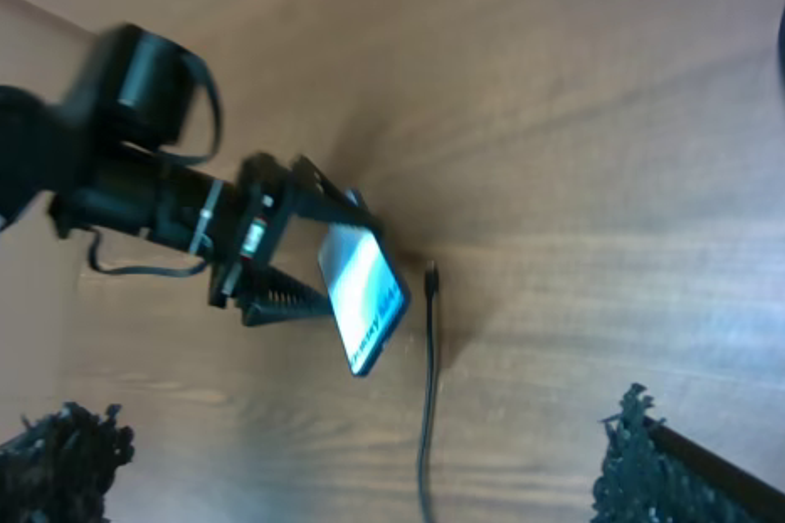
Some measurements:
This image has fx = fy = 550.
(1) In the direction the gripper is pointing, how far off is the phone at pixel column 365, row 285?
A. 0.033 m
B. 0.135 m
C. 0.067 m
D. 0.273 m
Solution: D. 0.273 m
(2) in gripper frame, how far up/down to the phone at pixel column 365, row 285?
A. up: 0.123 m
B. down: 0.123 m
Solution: B. down: 0.123 m
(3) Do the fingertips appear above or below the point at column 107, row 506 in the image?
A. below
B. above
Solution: B. above
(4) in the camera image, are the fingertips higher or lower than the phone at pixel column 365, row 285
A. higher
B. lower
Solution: B. lower
